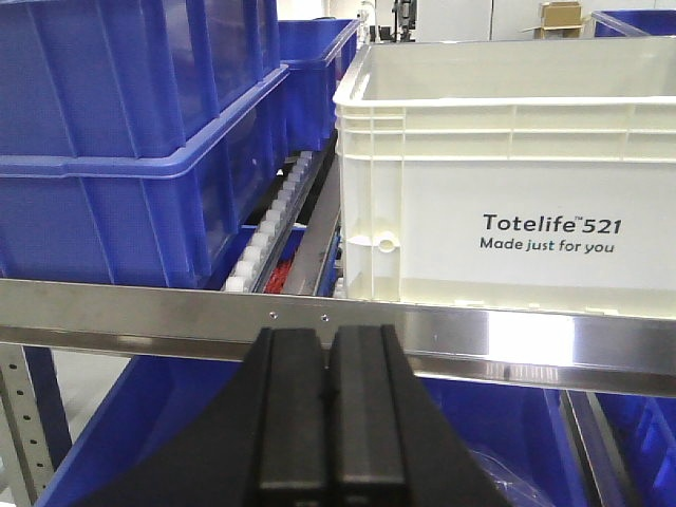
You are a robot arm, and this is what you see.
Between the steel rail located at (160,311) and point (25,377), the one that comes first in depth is the steel rail located at (160,311).
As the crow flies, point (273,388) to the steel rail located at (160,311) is 476 mm.
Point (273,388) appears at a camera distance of 93 mm.
